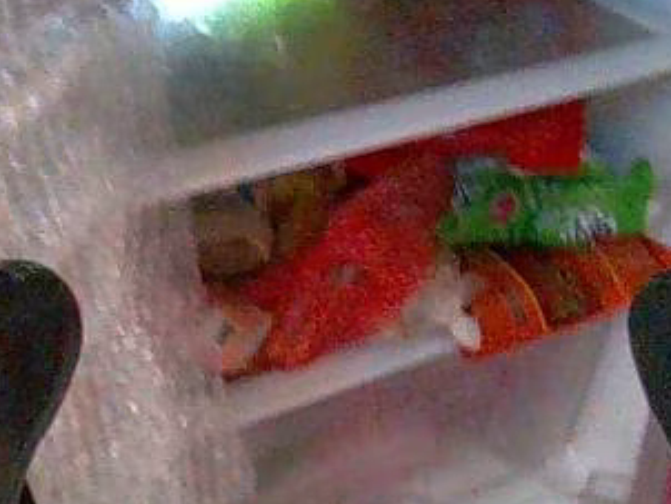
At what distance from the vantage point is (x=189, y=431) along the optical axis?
0.386 meters

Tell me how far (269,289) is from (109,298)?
334mm

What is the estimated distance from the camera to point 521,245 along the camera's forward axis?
722mm

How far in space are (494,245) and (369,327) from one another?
12.3 centimetres

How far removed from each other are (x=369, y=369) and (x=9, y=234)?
45.1 cm

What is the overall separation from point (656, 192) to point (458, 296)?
17.3cm

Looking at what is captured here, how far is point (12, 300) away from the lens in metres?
0.090

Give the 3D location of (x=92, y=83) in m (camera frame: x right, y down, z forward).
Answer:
(-0.085, -0.059, 0.310)

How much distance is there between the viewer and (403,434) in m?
0.802

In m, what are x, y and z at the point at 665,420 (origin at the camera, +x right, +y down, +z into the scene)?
(0.037, 0.019, 0.103)

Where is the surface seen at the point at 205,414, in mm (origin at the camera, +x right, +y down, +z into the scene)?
(-58, 72, 400)

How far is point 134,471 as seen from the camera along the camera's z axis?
340 millimetres

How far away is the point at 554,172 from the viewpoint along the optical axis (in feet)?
2.278

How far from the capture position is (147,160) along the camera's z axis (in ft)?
1.156

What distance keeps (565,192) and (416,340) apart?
0.160m

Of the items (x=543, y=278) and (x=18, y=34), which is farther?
(x=543, y=278)

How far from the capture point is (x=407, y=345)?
0.699m

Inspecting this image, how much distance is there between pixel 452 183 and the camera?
2.253ft

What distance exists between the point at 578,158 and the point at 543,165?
0.027 metres
